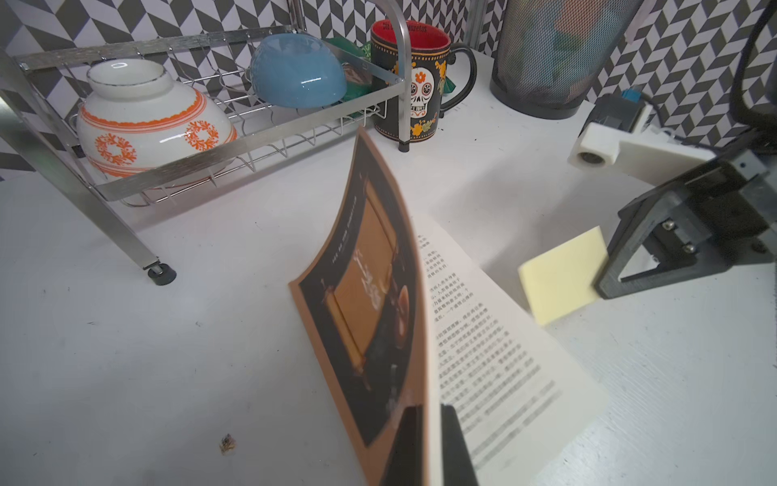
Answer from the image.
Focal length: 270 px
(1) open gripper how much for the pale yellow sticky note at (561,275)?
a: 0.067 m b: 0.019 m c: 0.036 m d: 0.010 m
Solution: a
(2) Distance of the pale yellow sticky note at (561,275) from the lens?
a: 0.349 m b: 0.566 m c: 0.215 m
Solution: c
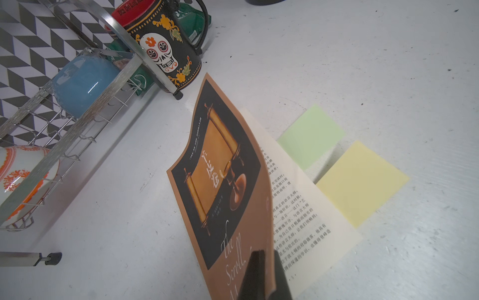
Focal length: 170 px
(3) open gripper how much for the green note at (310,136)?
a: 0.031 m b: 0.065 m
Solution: b
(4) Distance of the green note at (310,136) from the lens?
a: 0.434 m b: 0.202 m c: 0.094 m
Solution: b
